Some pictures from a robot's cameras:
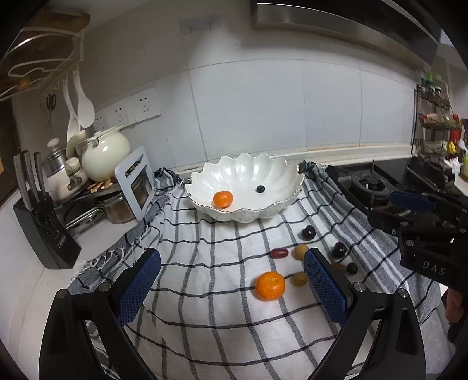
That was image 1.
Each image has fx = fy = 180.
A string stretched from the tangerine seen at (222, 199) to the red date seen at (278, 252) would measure 17.8 cm.
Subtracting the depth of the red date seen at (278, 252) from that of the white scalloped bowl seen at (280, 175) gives 18.7 cm.
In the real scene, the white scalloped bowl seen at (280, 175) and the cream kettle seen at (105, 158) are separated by 46.9 cm, point to point.
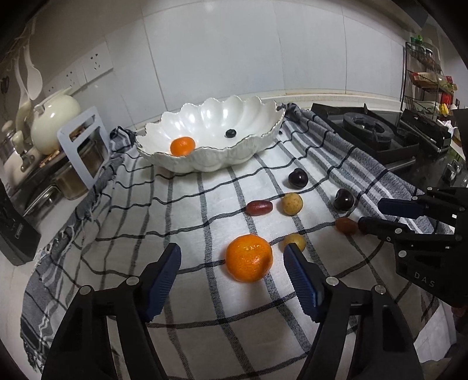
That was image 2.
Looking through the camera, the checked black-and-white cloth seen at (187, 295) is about 15.5 cm away.
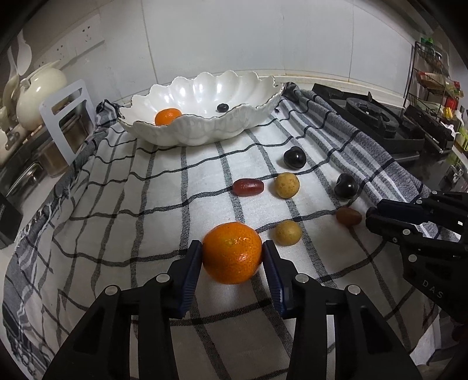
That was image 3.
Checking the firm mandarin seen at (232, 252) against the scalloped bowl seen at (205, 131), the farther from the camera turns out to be the scalloped bowl.
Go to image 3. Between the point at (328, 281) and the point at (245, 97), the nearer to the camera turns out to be the point at (328, 281).
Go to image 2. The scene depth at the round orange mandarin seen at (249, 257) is 14.5 cm.
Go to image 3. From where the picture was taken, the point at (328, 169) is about 20.2 cm away.
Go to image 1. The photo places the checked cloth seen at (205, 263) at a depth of 30.8 cm.
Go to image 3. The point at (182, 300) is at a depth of 6.4 cm.
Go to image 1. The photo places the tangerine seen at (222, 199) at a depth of 40.4 cm.
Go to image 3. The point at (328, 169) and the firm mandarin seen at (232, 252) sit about 17.1 cm from each other.
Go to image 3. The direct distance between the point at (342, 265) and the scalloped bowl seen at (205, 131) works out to 19.9 cm.
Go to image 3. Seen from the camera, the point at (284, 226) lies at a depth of 13.9 cm.
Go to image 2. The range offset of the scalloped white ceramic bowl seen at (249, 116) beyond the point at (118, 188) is 8.8 cm.
